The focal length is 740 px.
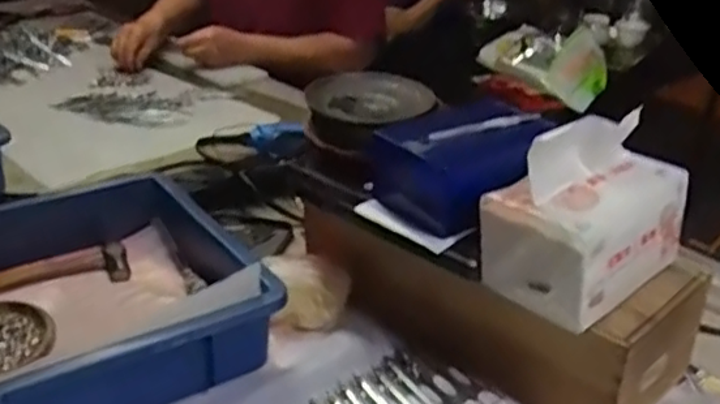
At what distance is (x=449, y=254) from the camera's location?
0.562 meters

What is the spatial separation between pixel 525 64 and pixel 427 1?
485 mm

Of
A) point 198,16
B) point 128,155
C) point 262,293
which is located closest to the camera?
point 262,293

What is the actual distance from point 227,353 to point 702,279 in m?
0.373

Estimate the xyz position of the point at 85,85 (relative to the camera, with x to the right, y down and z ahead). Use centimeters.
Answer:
(-46.9, -20.0, 127.0)

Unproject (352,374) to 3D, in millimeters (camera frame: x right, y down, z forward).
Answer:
(-6, 141, 607)

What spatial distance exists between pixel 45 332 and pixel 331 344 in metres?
0.246

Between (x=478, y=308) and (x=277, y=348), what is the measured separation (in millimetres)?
178

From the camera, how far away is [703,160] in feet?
7.569

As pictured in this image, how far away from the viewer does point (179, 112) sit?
1188 millimetres

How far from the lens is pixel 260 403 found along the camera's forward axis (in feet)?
1.898

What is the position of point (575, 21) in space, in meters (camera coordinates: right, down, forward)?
(0.516, -0.432, 1.775)

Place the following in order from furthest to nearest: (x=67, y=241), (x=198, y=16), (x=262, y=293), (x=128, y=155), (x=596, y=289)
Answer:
1. (x=198, y=16)
2. (x=128, y=155)
3. (x=67, y=241)
4. (x=262, y=293)
5. (x=596, y=289)

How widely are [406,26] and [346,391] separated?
65.67 inches

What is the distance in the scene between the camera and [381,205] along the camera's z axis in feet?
2.015

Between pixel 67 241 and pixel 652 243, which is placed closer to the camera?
pixel 652 243

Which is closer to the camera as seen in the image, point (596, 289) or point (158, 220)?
point (596, 289)

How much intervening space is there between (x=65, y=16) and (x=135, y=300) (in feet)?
4.065

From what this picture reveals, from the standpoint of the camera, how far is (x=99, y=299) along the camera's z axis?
725 mm

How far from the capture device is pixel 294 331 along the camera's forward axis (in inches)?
26.63

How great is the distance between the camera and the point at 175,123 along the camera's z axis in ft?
3.874

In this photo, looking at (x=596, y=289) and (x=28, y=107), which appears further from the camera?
(x=28, y=107)

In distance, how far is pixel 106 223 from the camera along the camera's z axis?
2.570 feet
